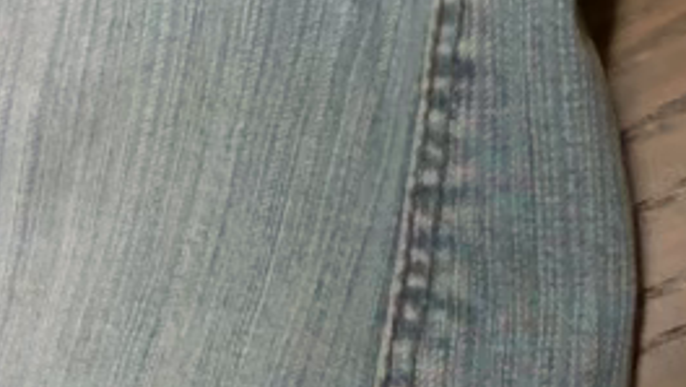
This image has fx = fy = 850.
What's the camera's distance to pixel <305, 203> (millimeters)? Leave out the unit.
133

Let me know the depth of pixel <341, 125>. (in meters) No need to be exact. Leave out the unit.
0.13

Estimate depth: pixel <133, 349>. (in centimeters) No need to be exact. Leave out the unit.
14

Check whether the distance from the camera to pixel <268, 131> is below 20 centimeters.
yes

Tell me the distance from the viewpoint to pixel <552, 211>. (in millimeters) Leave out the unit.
119

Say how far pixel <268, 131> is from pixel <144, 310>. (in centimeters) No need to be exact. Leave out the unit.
3

